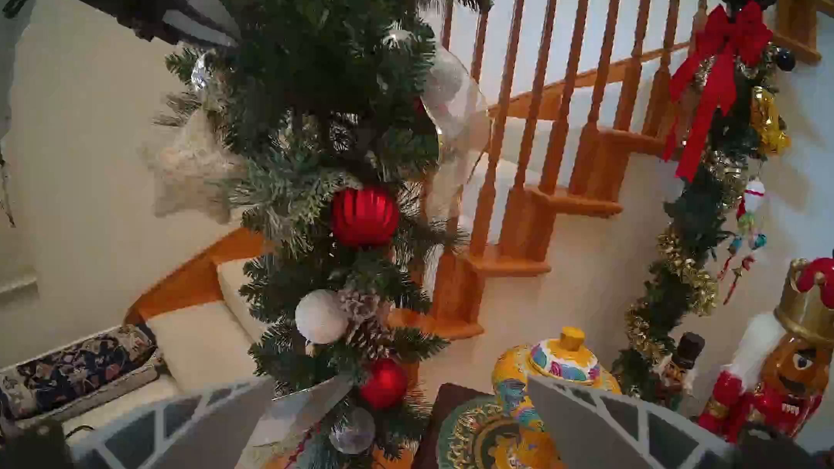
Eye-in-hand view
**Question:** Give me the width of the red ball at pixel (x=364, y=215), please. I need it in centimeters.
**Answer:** 7.2cm

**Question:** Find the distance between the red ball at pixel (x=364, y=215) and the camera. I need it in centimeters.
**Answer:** 39.4cm

